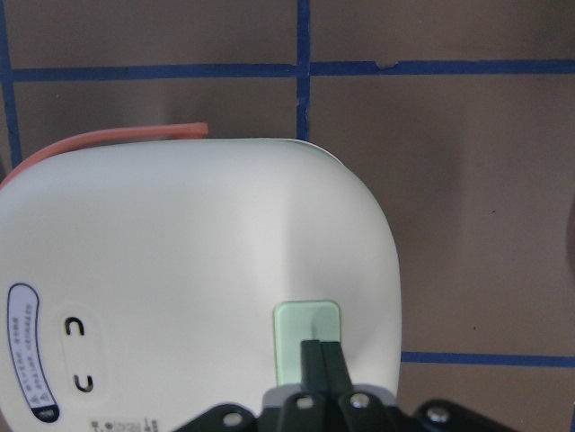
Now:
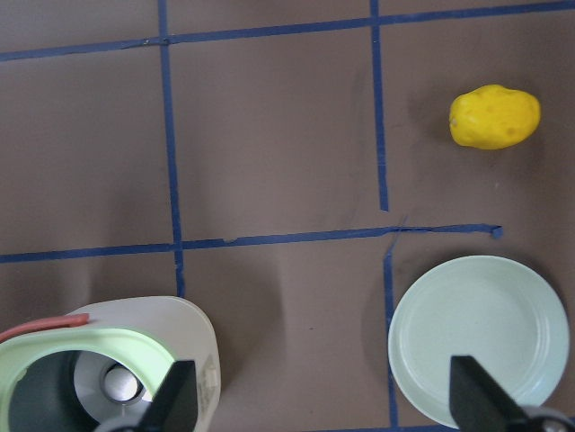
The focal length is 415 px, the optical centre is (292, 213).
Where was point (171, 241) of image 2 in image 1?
[293, 61]
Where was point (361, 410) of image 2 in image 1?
[545, 331]
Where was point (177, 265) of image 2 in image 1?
[300, 101]
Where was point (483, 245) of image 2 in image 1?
out of view
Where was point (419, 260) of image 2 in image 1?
out of view
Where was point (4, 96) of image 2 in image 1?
out of view
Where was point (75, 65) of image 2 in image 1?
out of view
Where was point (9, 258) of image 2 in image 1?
[42, 75]
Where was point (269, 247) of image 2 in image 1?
[449, 81]
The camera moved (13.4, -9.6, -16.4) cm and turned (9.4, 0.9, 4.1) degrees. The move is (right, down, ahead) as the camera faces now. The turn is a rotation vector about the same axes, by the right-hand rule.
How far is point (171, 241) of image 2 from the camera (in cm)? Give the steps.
Match in image 1: (293, 61)
Lens distortion: small
With the camera's turn undone = (293, 61) rotated by (-9.4, -0.9, -4.1) degrees = (279, 135)
Disparity in x = 279 - 171 = 108 px
Pixels from centre = 279 - 292 = -13 px
Depth = (focal length · move right - pixels from centre · move ahead) / disparity = (415 · 13.4 - (-13) · (-16.4)) / 108 = (5561 - 213.2) / 108 = 5347.8 / 108 = 49.5 cm
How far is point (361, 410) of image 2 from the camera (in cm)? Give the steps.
Match in image 1: (545, 331)
Lens distortion: small
With the camera's turn undone = (545, 331) rotated by (-9.4, -0.9, -4.1) degrees = (561, 388)
Disparity in x = 561 - 361 = 200 px
Pixels from centre = 561 - 292 = 269 px
Depth = (focal length · move right - pixels from centre · move ahead) / disparity = (415 · 13.4 - 269 · (-16.4)) / 200 = (5561 - (-4411.6)) / 200 = 9972.6 / 200 = 49.9 cm
